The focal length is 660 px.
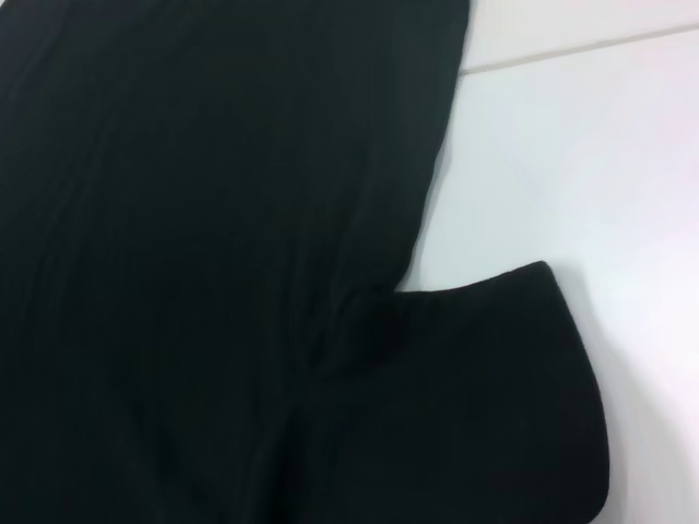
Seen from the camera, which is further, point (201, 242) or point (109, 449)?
point (201, 242)

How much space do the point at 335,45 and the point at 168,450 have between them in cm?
25.2

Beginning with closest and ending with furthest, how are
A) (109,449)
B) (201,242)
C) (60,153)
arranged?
1. (109,449)
2. (201,242)
3. (60,153)

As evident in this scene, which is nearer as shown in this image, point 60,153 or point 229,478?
point 229,478

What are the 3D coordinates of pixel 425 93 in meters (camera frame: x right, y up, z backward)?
(0.037, 0.090, -0.349)

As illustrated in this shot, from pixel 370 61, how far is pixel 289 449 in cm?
22.6

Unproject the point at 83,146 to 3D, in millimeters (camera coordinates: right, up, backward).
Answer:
(-187, 81, -458)

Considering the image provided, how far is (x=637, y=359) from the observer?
236 mm

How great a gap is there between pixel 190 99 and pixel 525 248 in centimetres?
26.1

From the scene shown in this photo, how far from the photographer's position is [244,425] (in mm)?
277

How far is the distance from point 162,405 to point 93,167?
0.204 metres

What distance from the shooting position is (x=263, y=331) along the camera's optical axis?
0.300 m

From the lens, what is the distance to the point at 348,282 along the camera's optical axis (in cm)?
29.5

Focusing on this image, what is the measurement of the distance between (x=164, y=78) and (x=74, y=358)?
21.7 centimetres

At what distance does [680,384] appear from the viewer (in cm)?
22.7

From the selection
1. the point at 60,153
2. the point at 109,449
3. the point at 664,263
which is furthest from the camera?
the point at 60,153

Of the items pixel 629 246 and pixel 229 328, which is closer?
pixel 629 246

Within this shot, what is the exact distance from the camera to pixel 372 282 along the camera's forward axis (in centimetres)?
29.3

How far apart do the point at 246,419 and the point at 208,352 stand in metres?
0.046

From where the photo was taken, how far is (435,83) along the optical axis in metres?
0.350

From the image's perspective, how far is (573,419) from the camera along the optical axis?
0.233m

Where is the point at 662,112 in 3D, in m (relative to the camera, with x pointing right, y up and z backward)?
(0.130, 0.064, -0.283)

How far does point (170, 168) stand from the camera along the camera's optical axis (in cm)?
40.2
